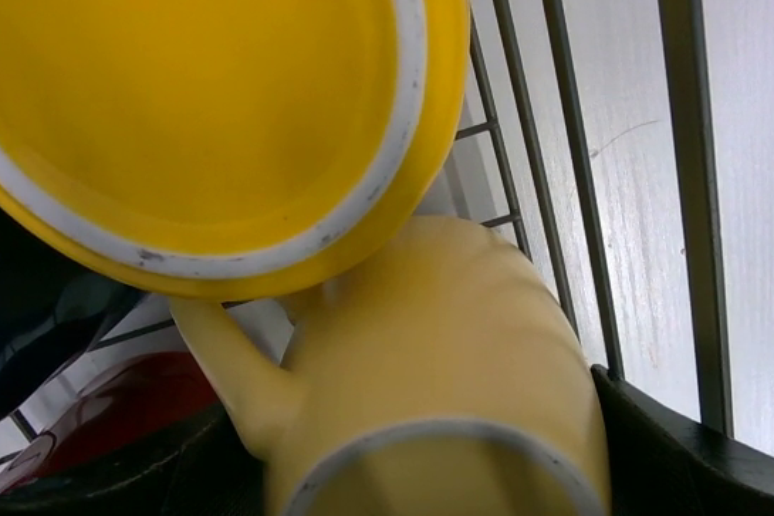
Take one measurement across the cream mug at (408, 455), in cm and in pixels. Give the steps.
Actual span ≈ 6.1 cm
Endpoints: (265, 504), (594, 393)
Apparent span = √((594 − 265)² + (504 − 393)²) = 347 px
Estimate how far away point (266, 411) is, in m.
0.096
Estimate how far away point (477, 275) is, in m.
0.111
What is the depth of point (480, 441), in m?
0.084
